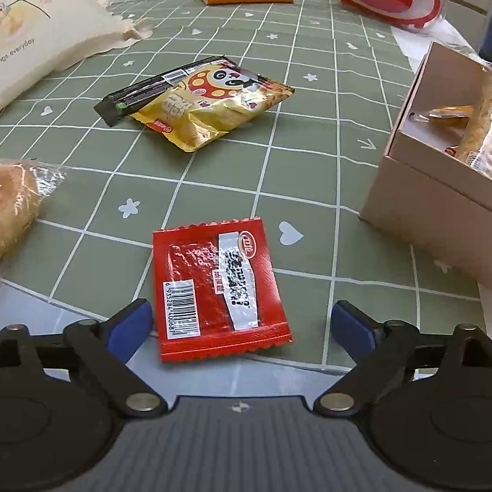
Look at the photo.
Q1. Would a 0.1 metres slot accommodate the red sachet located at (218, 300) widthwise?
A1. Yes.

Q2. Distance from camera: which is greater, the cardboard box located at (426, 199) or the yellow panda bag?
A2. The yellow panda bag.

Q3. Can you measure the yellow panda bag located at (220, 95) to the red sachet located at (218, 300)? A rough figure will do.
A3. Around 0.15 metres.

